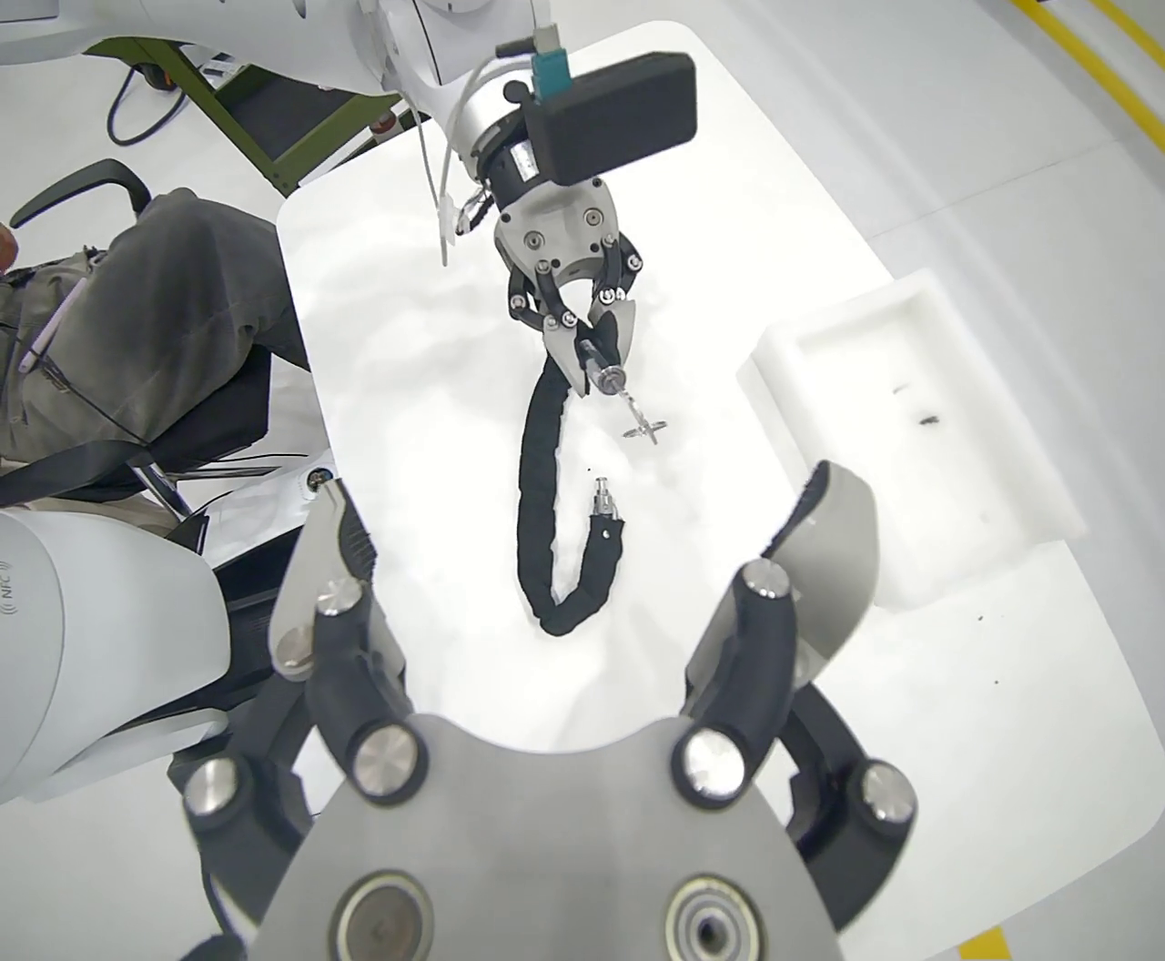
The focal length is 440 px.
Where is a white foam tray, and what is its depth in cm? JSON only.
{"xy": [884, 385], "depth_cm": 38.7}
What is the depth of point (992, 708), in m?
0.331
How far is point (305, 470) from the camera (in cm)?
76.1
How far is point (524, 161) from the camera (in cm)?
25.0
